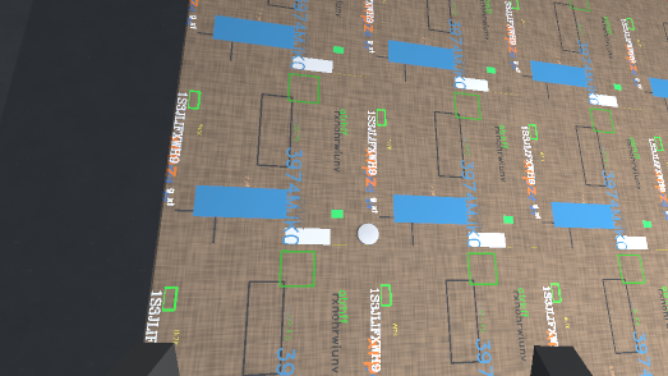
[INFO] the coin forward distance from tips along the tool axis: 236 mm.
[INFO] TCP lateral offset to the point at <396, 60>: Right by 15 mm.
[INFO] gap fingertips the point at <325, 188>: 256 mm.
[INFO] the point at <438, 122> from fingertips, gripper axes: Right by 56 mm / up by 22 mm / forward by 314 mm.
